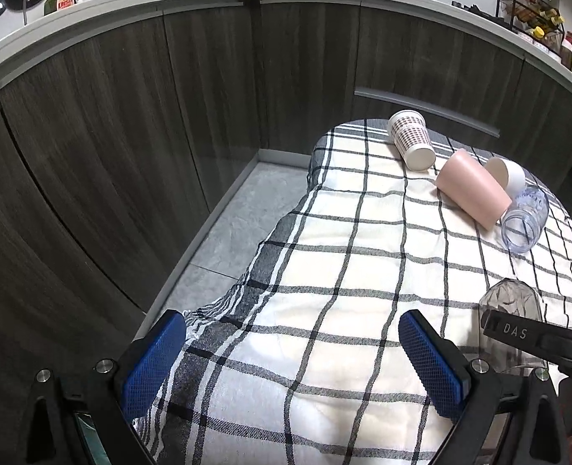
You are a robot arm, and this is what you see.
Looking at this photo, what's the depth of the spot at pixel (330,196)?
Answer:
About 330 millimetres from the camera.
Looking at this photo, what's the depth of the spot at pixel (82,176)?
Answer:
About 359 millimetres from the camera.
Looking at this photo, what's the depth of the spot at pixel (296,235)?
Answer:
About 286 millimetres from the camera.
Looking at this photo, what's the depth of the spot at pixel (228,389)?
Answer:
About 169 millimetres from the camera.
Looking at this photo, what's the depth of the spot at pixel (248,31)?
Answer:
About 717 millimetres from the camera.
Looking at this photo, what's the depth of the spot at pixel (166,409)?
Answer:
About 149 millimetres from the camera.
